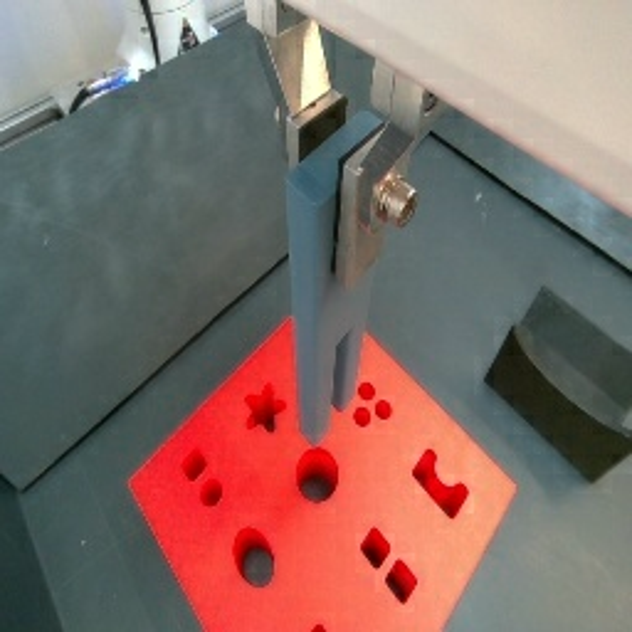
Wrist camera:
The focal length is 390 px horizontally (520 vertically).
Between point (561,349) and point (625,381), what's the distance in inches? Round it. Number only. 2
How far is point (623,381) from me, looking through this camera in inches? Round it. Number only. 15
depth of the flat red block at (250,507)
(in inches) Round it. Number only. 12
